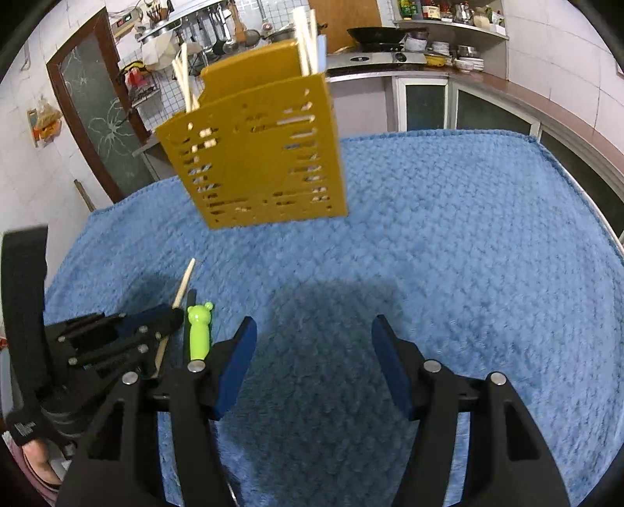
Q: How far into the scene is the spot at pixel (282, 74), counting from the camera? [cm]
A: 18 cm
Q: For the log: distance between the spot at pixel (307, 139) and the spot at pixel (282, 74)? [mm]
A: 91 mm
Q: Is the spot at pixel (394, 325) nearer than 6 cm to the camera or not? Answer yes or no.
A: no
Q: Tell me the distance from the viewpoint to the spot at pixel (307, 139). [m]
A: 0.17 m
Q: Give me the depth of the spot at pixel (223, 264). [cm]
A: 21 cm
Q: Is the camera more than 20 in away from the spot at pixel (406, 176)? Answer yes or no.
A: no
